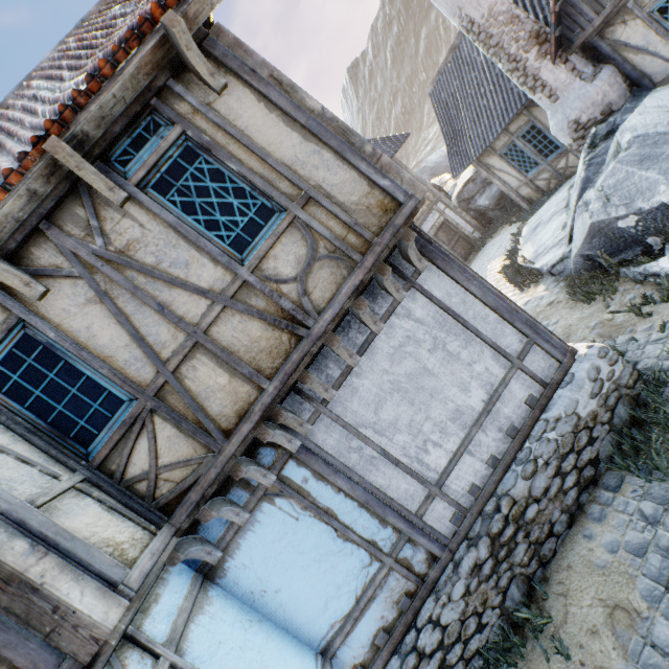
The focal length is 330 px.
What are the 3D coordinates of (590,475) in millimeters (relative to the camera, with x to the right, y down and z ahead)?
(3286, 1808, 4301)

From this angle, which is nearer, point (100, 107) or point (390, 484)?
point (100, 107)

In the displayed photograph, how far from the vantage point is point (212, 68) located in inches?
138

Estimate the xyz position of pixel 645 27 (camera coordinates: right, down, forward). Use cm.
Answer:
(652, -643, 702)

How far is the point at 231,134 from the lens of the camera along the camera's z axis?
355cm

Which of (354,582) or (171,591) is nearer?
(171,591)

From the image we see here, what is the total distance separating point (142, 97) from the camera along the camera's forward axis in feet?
11.3

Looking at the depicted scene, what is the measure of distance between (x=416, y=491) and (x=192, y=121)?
4991 millimetres

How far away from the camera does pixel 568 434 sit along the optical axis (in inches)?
169

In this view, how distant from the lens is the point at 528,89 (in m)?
8.64

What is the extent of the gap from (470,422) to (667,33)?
926 cm

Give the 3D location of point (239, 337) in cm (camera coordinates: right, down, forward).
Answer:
(-99, 3, 349)

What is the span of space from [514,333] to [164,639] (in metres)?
5.01

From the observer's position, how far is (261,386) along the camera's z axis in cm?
345

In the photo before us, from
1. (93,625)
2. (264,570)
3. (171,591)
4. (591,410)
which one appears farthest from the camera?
(591,410)

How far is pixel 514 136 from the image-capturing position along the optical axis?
1108 cm

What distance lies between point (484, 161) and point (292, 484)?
13.4 m

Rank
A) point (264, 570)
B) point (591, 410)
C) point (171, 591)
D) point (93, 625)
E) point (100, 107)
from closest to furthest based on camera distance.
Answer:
point (93, 625) → point (100, 107) → point (171, 591) → point (264, 570) → point (591, 410)

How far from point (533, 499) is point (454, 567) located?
4.26ft

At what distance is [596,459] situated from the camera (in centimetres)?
432

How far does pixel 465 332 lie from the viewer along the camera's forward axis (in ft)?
14.5

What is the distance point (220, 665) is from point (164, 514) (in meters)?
1.42

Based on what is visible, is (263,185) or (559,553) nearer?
(263,185)
